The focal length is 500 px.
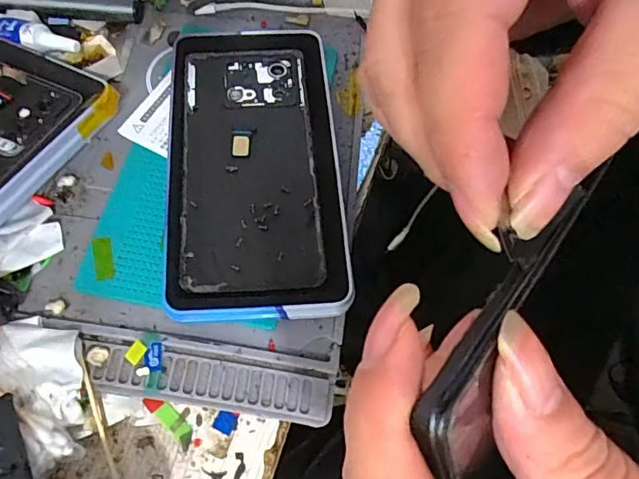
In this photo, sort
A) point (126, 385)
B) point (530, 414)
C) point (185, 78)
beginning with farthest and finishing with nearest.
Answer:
1. point (185, 78)
2. point (126, 385)
3. point (530, 414)

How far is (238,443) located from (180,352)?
0.174ft

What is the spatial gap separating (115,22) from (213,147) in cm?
13.3

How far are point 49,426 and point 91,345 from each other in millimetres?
42

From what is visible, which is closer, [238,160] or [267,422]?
[267,422]

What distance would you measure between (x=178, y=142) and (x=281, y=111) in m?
0.07

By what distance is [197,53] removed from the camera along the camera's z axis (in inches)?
12.38

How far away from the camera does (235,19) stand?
1.150ft

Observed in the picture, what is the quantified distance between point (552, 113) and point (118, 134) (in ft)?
0.83

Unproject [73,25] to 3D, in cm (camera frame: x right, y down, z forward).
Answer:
(-17.1, -14.9, 33.1)

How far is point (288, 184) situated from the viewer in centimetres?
28.3

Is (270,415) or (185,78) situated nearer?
(270,415)

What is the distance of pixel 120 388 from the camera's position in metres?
0.24

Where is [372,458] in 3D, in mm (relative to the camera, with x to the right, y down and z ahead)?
(10, 43, 100)

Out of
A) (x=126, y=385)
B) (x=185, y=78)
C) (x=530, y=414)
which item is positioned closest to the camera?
(x=530, y=414)

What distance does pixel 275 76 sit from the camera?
0.32 metres

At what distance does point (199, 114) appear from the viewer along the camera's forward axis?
29.8 cm

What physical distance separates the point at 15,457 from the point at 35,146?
153mm

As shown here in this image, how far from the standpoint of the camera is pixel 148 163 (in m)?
0.29

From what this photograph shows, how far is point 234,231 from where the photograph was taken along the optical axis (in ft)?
0.88

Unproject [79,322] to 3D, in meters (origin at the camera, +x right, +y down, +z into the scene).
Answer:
(-0.125, 0.043, 0.250)

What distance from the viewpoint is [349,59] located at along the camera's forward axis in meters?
0.34

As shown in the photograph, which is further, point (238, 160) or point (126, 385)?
point (238, 160)
